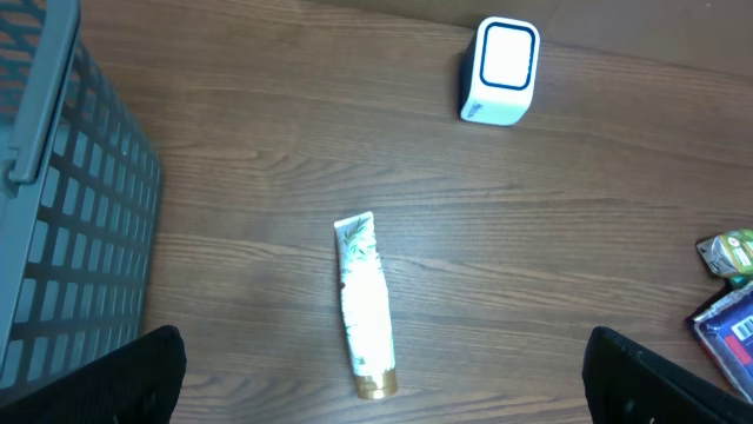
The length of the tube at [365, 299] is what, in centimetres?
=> Best guess, 21.1 centimetres.
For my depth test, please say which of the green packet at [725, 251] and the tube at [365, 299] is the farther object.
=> The green packet is deeper.
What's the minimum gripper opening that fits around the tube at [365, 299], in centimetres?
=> Best guess: 5.3 centimetres.
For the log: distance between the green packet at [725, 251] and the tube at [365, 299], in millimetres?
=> About 507 millimetres apart.
